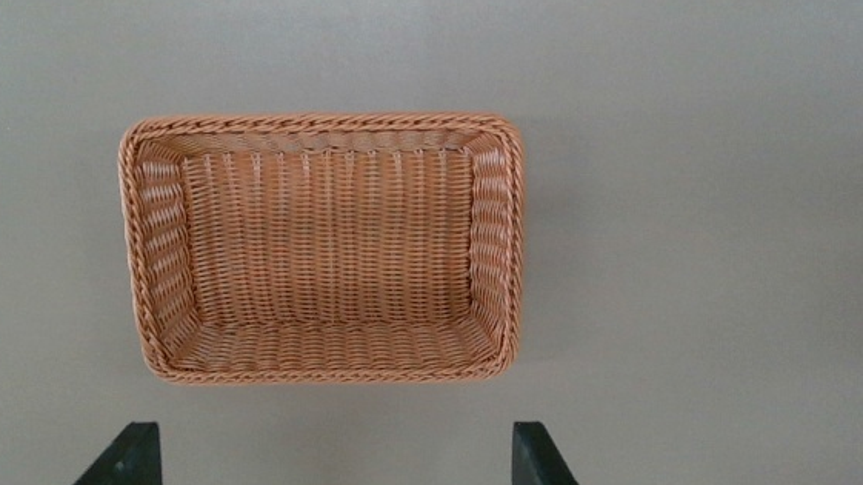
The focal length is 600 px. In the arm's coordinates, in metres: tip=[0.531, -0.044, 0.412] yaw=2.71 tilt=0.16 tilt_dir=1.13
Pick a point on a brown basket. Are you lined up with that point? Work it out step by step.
Brown basket: pixel (306, 248)
Going straight down, the gripper lands at: (364, 170)
Gap right in the image ≈ -0.058 m
Gap up in the image ≈ -0.075 m
Image right, in the arm's axes = (cos(yaw), sin(yaw)) = (cos(2.71), sin(2.71)) = (-0.908, 0.418)
Image up, in the arm's axes = (-sin(yaw), cos(yaw)) = (-0.418, -0.908)
Move = gap right × image right + gap up × image up = -0.058 × (-0.908, 0.418) + (-0.075) × (-0.418, -0.908) = (0.084, 0.044) m
Goal = tip + move = (0.531, -0.044) + (0.084, 0.044) = (0.615, 0.000) m
Distance to move = √(0.084² + 0.044²) = 0.095 m
Lined up (within 0.02 m)? 0.095 ≥ 0.02, so no
